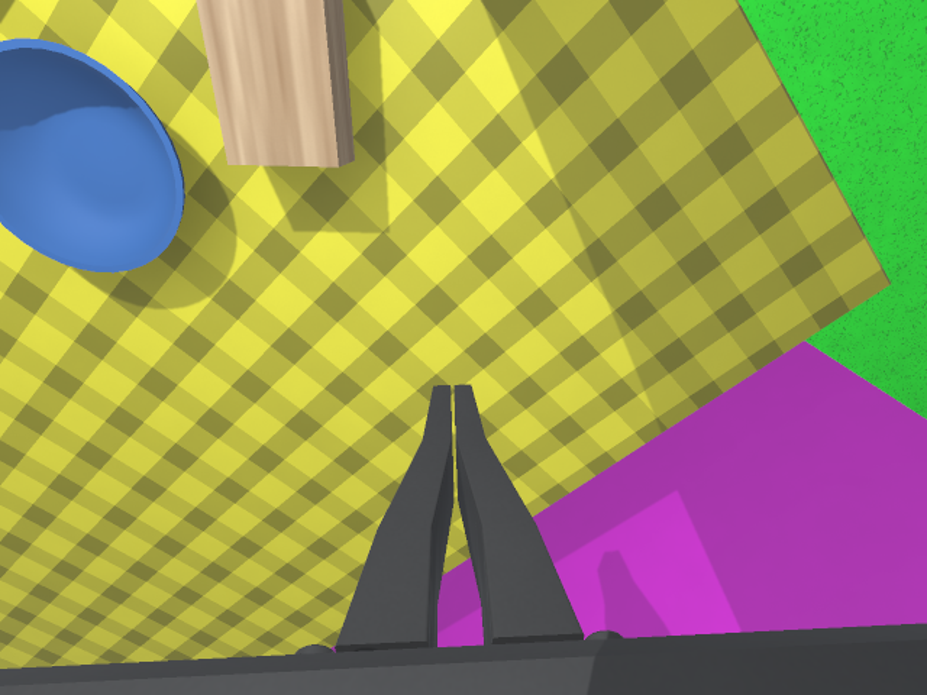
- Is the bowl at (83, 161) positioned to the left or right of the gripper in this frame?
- left
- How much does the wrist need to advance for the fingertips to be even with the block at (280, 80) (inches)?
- 4.0 in
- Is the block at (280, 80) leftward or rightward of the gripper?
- left
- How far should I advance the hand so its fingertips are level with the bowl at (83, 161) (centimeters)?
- 13.1 cm
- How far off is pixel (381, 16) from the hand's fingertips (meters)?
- 0.171 m
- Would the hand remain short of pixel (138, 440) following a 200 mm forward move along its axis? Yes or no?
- no
